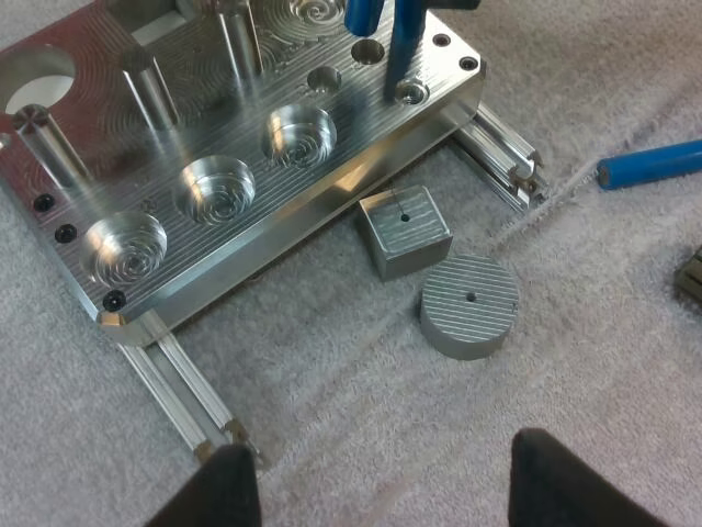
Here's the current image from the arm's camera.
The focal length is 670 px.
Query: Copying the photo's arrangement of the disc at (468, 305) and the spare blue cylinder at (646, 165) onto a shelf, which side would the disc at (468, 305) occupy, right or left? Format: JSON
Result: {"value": "left"}
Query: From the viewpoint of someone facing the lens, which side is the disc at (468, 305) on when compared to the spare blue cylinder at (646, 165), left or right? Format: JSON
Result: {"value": "right"}
